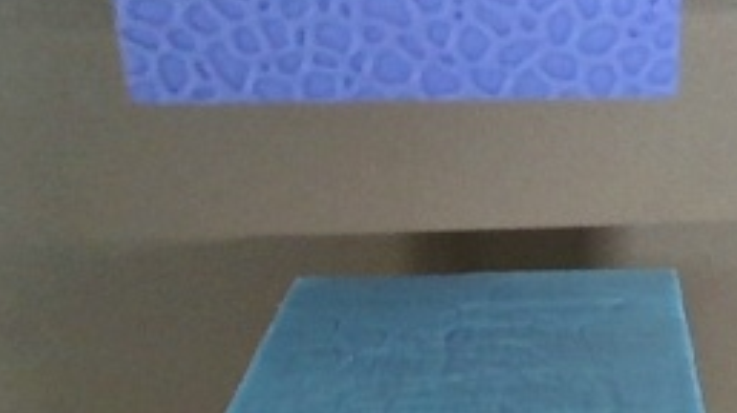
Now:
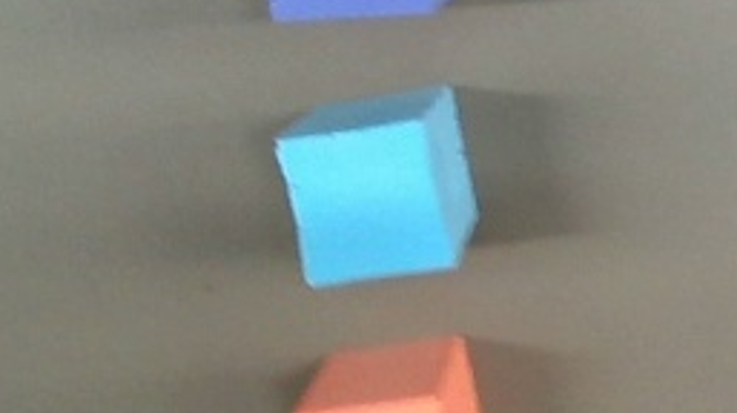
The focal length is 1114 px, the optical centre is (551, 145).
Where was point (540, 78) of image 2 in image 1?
out of view
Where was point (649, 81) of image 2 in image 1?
out of view
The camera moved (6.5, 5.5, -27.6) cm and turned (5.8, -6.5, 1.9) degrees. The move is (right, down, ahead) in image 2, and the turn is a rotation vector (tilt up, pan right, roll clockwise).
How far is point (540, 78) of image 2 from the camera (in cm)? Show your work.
Match in image 1: out of view, so can't triangulate
Depth by eye ≈ 46.7 cm
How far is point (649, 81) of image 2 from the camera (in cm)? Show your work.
Match in image 1: out of view, so can't triangulate
Depth by eye ≈ 46.4 cm
